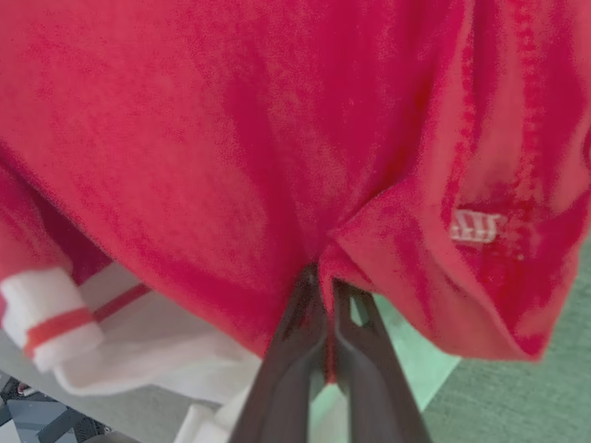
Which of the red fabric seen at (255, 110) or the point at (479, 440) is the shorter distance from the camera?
I'd say the red fabric seen at (255, 110).
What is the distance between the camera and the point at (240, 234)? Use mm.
Estimated at 97mm.
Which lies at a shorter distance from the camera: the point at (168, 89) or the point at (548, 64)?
Going with the point at (548, 64).
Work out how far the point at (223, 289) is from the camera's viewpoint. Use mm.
Maybe 102mm.
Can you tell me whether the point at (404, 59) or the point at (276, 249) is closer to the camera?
That would be the point at (404, 59).
